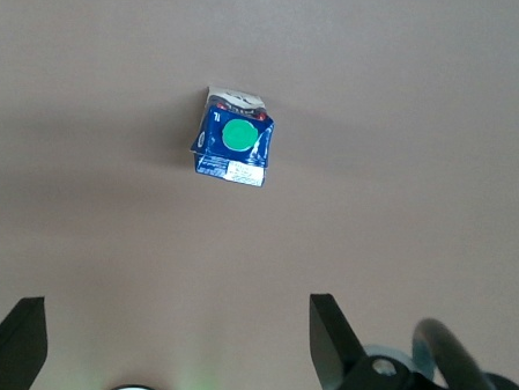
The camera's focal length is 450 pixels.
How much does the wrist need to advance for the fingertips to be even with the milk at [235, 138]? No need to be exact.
30 centimetres
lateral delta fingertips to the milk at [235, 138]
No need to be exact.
right 4 centimetres
